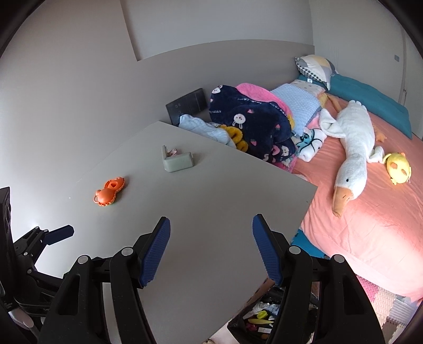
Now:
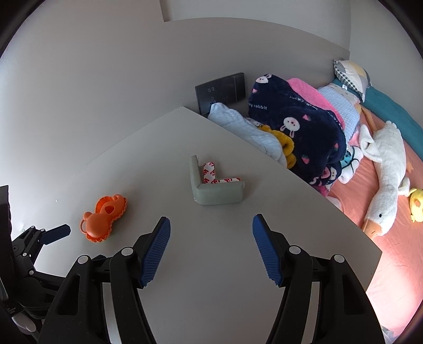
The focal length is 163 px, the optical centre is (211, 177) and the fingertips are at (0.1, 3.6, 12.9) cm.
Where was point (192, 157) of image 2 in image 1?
[162, 146]
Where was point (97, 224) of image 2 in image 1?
[106, 194]
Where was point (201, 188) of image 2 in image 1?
[166, 159]
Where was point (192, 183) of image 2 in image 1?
[162, 159]
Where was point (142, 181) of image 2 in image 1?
[133, 171]
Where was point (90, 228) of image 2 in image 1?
[101, 197]
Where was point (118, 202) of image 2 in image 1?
[119, 180]
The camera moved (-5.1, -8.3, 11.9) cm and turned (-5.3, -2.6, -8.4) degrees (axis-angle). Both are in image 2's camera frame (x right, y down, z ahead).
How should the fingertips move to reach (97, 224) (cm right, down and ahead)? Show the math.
Match in image 1: (106, 194)
Lens distortion: too large to triangulate
Depth by eye ≈ 16.4 cm
Right of the camera ≈ -14.4 cm
Down from the camera ≈ 5.9 cm
Offset = (right, down, depth) - fingertips = (-14.4, 5.9, 16.4) - (0.1, 3.6, 12.9) = (-14.5, 2.3, 3.5) cm
Would closing now pinch that exact spot? no
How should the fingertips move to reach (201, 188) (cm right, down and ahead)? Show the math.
Match in image 1: (166, 159)
Lens distortion: small
Corrected for the turn = (166, 159) rotated by (5.3, 2.6, 8.4) degrees = (177, 138)
Shift in y = 138 - 188 = -50 px
Pixels from centre = 138 - 177 = -39 px
Depth = (focal length * move down - pixels from centre * move ahead) / shift = (163 * (-8.3) - (-39) * 11.9) / (-50) = (-1352.9 - (-464.1)) / (-50) = -888.8 / (-50) = 17.8 cm
Right of the camera = (x - centre x) * depth / focal length = (201 - 211) * 17.8 / 163 = -1.1 cm
Down from the camera = (y - centre y) * depth / focal length = (188 - 177) * 17.8 / 163 = 1.2 cm
Offset = (right, down, depth) - fingertips = (-1.1, 1.2, 17.8) - (0.1, 3.6, 12.9) = (-1.2, -2.4, 4.9) cm
Would closing now pinch that exact spot? no
